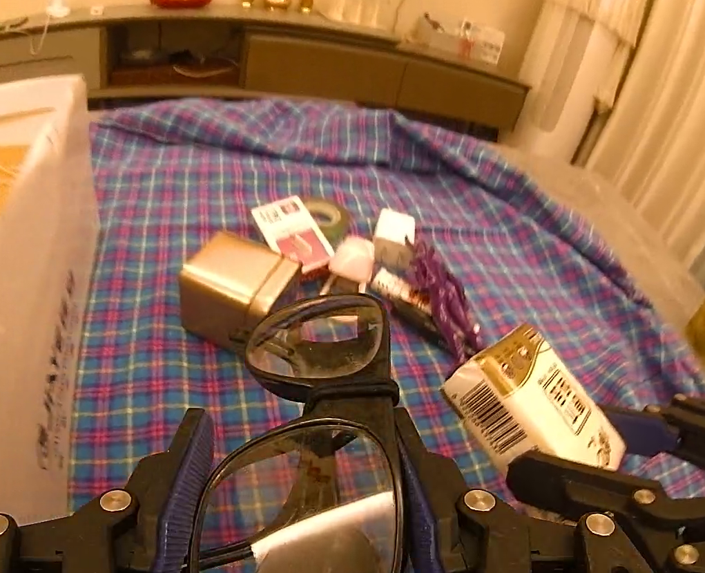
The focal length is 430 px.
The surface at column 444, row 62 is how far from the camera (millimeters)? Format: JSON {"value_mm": 1448}
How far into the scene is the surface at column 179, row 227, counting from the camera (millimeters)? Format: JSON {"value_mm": 297}
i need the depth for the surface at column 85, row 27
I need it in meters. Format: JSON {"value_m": 1.000}
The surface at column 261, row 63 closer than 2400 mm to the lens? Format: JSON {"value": true}
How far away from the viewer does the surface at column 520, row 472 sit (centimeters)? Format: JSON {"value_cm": 12.6}
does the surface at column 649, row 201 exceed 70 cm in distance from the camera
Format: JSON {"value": true}
